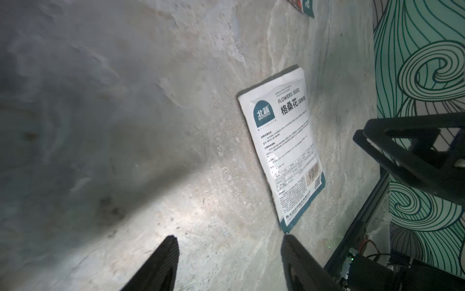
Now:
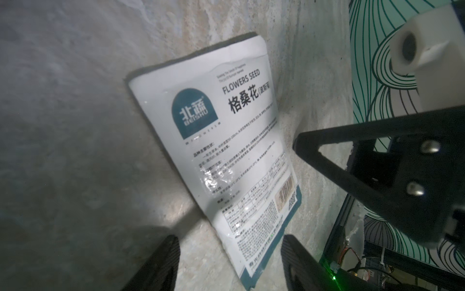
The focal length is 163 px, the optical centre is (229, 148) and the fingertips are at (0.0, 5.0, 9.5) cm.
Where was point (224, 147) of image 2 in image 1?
[277, 134]
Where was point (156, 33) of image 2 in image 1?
[248, 72]
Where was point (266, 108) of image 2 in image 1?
[302, 113]
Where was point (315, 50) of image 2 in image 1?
[340, 71]
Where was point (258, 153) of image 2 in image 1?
[296, 141]
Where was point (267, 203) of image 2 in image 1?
[300, 177]
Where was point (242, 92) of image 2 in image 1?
[288, 102]
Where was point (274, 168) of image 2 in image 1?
[306, 154]
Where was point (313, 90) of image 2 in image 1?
[337, 102]
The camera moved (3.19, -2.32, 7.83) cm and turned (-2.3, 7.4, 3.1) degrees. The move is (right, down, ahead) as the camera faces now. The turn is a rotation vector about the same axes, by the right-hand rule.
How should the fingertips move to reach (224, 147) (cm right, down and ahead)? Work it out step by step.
In image 1: (277, 134)
Lens distortion: small
Corrected for the turn = (277, 134) rotated by (2.3, -7.4, -3.1) degrees = (254, 126)
Disparity in x = 254 − 224 = 30 px
Pixels from centre = 254 − 229 = 25 px
Depth = (focal length × move right − pixels from centre × move ahead) / disparity = (163 × 3.19 − 25 × 7.83) / 30 = (519.97 − 195.75) / 30 = 324.22 / 30 = 10.8 cm
Right of the camera = (x − centre x) × depth / focal length = (224 − 229) × 10.8 / 163 = -0.3 cm
Down from the camera = (y − centre y) × depth / focal length = (147 − 148) × 10.8 / 163 = -0.1 cm
From the fingertips = (right, down, depth) − fingertips = (-0.3, -0.1, 10.8) − (0.0, 5.0, 9.5) = (-0.3, -5.1, 1.3) cm
Is that point where the fingertips would close? no
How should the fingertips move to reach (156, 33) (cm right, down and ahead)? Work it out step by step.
In image 1: (248, 72)
Lens distortion: small
Corrected for the turn = (248, 72) rotated by (2.3, -7.4, -3.1) degrees = (223, 64)
Disparity in x = 223 − 156 = 67 px
Pixels from centre = 223 − 229 = -6 px
Depth = (focal length × move right − pixels from centre × move ahead) / disparity = (163 × 3.19 − (-6) × 7.83) / 67 = (519.97 − (-46.98)) / 67 = 566.95 / 67 = 8.5 cm
Right of the camera ≈ -3.8 cm
Down from the camera ≈ -5.6 cm
From the fingertips = (right, down, depth) − fingertips = (-3.8, -5.6, 8.5) − (0.0, 5.0, 9.5) = (-3.8, -10.6, -1.0) cm
Is that point where the fingertips would close? no
